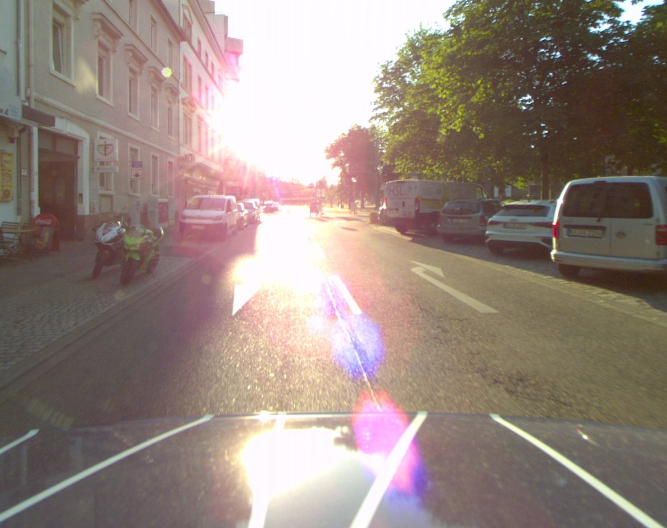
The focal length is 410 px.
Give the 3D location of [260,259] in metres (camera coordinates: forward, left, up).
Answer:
(12.04, 2.19, 0.16)

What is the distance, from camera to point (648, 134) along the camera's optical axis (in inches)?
634

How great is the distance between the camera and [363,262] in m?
11.5

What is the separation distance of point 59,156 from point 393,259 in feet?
34.6

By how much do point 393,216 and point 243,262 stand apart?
28.2 feet

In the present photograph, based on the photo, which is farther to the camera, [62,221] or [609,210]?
[62,221]

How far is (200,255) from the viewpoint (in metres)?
12.5

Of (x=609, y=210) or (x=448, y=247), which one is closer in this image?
(x=609, y=210)

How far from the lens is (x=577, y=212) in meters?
7.56

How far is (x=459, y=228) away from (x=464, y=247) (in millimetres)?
817

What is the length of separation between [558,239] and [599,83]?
776 centimetres

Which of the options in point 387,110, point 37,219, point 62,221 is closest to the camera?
point 37,219

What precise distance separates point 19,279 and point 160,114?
1536 centimetres

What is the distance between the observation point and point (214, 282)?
871 centimetres

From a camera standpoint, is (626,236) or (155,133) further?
(155,133)

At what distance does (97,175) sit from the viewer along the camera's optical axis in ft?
43.8

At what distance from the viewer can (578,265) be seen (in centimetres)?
759

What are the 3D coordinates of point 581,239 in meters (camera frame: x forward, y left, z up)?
(7.57, -4.10, 0.46)

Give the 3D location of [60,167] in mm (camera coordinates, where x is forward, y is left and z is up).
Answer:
(12591, 9224, 3177)

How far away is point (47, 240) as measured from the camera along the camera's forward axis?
966 centimetres

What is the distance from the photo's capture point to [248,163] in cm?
6791

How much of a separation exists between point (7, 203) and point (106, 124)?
251 inches

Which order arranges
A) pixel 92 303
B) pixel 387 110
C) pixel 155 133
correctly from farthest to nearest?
pixel 387 110, pixel 155 133, pixel 92 303
